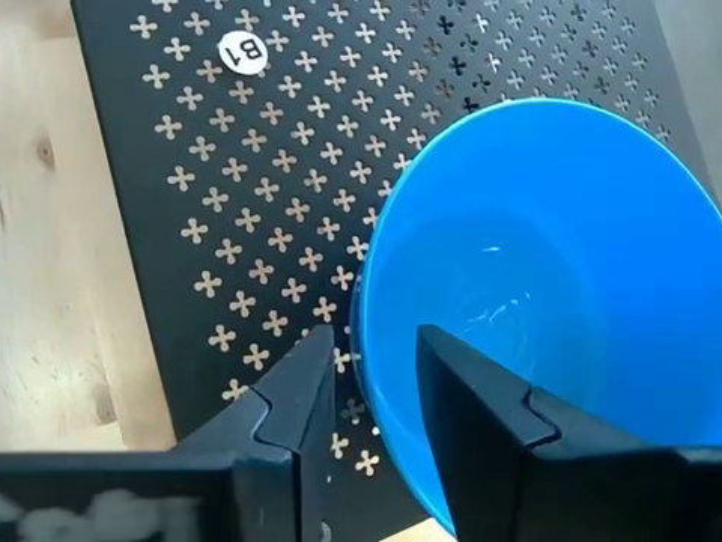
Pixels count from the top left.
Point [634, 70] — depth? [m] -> 0.210 meters
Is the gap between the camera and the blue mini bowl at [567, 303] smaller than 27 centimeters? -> Yes
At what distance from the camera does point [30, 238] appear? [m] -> 0.258 meters
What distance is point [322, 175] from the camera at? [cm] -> 15.8 centimeters
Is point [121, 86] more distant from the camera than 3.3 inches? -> Yes
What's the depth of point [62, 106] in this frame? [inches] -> 10.7 inches
